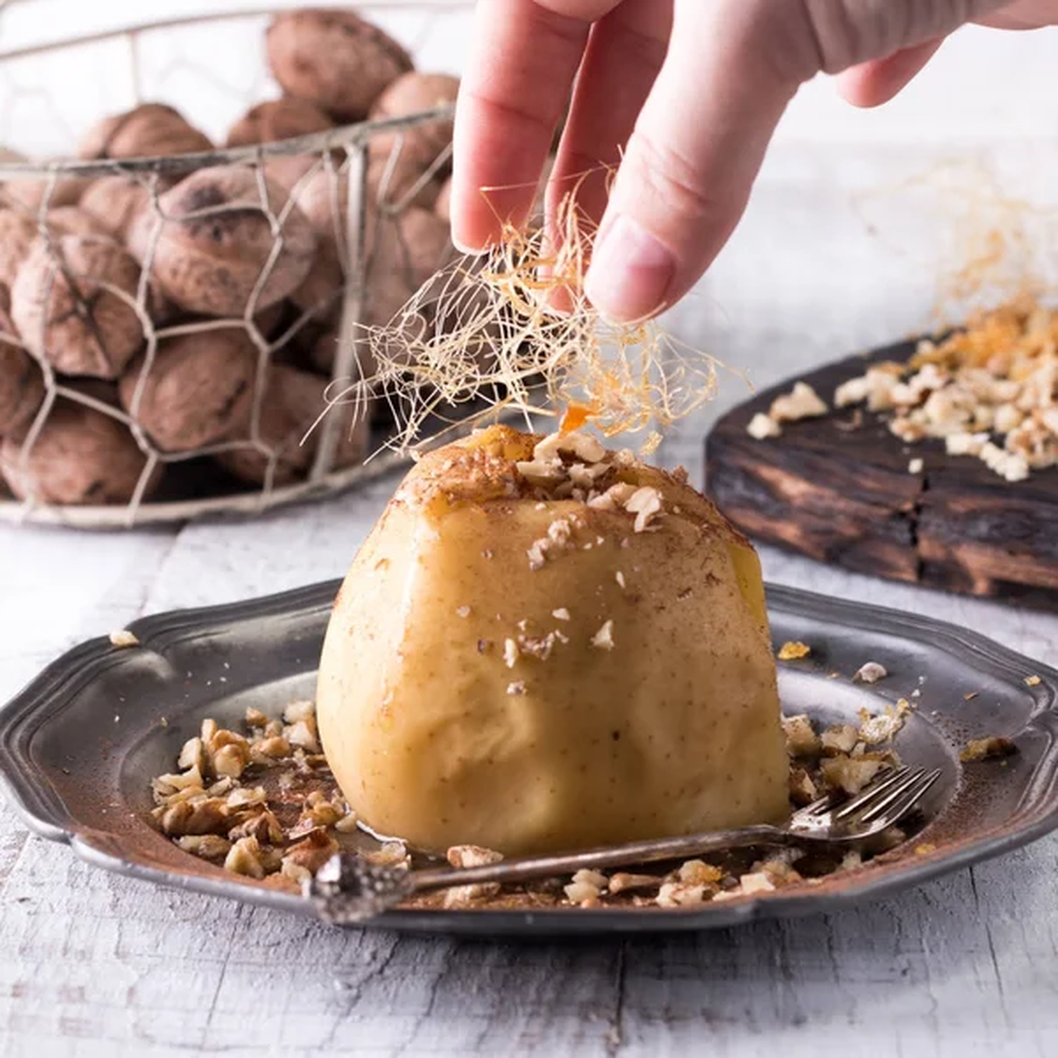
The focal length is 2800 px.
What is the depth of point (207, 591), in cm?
66.3
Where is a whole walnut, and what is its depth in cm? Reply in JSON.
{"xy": [223, 242], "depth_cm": 66.8}
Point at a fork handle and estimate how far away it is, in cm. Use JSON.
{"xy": [596, 857], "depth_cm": 45.3}
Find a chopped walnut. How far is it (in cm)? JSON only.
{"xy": [849, 773], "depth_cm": 50.2}
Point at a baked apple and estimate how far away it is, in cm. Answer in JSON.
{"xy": [551, 656], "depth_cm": 47.4}
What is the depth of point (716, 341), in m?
0.89
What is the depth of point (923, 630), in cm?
55.1
